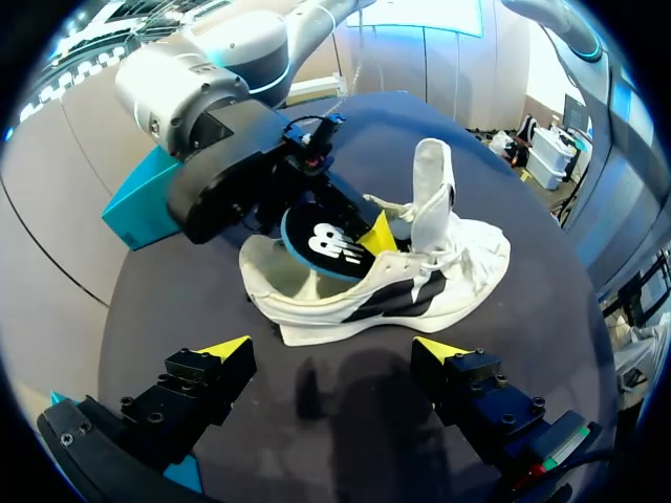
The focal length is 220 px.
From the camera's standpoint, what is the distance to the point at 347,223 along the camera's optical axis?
154 millimetres

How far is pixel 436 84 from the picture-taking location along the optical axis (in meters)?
1.470

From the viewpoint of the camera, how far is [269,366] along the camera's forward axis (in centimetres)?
21.8

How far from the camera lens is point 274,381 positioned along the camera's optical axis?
0.207 m

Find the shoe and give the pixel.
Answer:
(439,272)

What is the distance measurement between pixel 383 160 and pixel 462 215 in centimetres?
19.7

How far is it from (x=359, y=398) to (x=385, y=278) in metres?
0.130

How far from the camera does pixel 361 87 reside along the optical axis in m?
1.589

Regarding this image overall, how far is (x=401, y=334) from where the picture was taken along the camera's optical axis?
21.7cm

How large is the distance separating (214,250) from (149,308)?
17.2 centimetres

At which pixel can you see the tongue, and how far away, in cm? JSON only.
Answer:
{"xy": [433, 178], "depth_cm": 14.0}

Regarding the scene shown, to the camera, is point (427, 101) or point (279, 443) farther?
point (427, 101)

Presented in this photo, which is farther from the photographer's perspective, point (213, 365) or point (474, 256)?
point (474, 256)

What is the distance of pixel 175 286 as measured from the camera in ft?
1.005

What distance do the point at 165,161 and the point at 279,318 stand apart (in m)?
0.734

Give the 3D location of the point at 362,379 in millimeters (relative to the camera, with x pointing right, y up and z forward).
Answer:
(29, -123, 197)

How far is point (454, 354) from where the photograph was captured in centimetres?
7.5

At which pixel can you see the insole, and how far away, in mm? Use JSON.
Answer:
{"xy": [321, 243], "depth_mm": 164}

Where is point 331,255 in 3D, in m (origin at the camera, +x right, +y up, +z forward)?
(-0.001, 0.001, 0.161)
